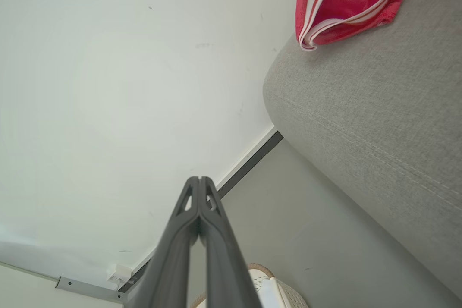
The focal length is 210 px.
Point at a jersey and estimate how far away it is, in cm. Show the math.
Location: (341, 17)
Edges: (295, 24), (385, 24)
Apparent span = 385 − 295 = 90 px
Real span ≈ 9.7 cm
Distance from the camera = focal length × real span / apparent span = 210 × 9.7 / 90 = 22.6 cm
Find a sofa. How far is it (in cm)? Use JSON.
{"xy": [392, 127], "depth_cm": 18.3}
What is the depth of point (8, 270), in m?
0.744
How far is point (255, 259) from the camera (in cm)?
62.9
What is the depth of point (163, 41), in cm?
57.9
